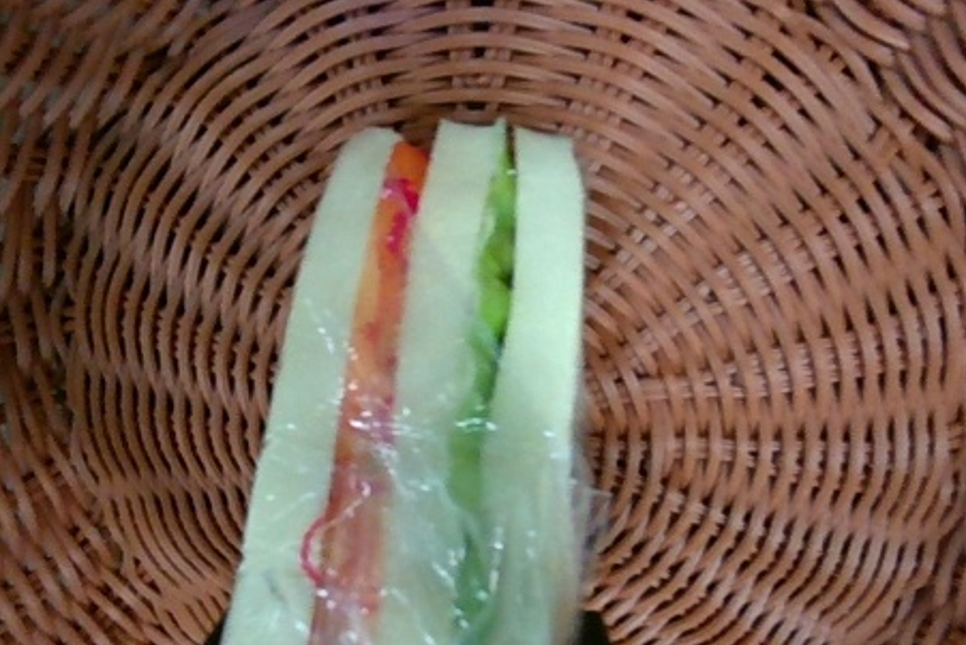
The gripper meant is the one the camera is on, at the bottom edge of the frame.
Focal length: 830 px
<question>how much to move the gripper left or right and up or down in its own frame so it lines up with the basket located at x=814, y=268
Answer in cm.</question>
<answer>Right by 8.7cm and up by 7.0cm.</answer>
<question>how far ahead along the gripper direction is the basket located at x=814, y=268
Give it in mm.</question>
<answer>Roughly 30mm.</answer>
